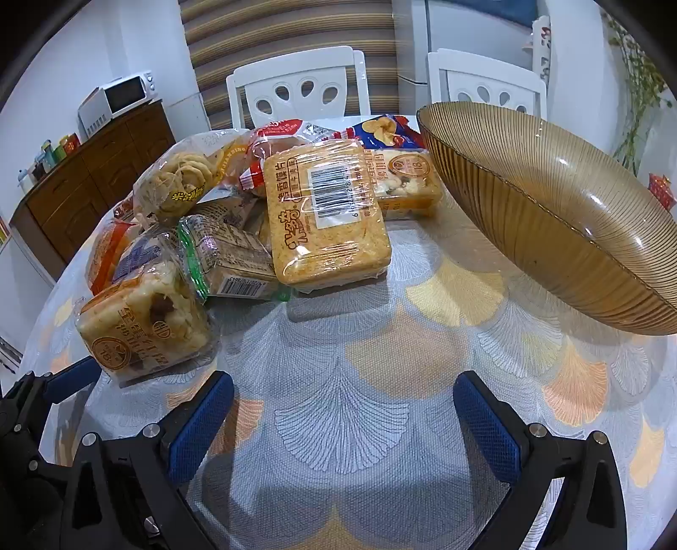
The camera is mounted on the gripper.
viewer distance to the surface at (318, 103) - 50.8 cm.
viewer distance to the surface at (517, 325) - 10.8 cm.
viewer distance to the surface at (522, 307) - 11.3 cm.
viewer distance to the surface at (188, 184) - 11.1 cm.
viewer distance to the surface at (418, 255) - 14.5 cm.
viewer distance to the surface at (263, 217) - 17.7 cm.
